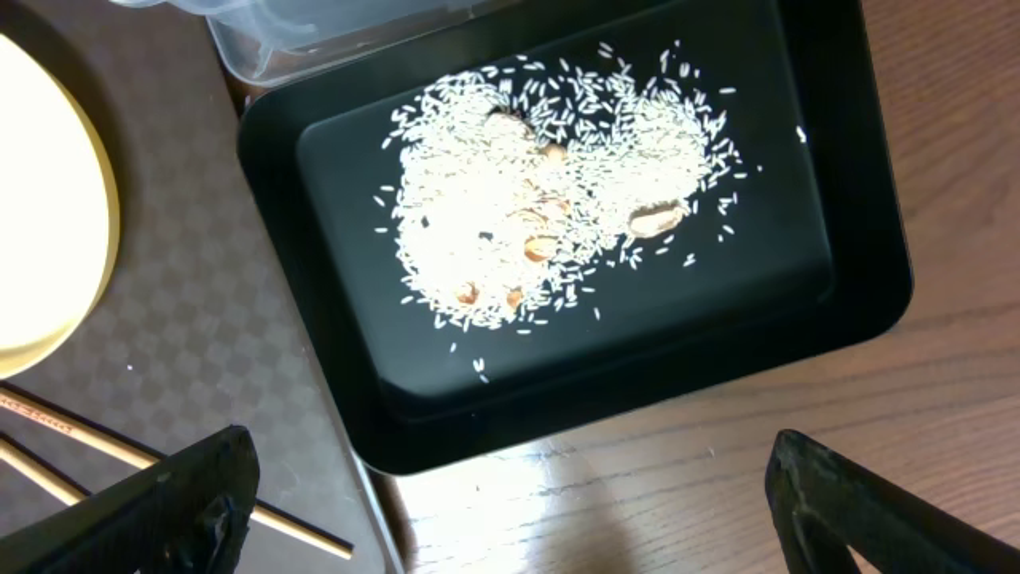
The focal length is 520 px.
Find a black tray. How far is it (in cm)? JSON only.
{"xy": [791, 292], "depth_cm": 27.2}
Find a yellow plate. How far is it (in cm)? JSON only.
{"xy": [58, 188], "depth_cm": 26.3}
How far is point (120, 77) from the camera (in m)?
0.255
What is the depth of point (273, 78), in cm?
25.3
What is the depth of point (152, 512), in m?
0.069
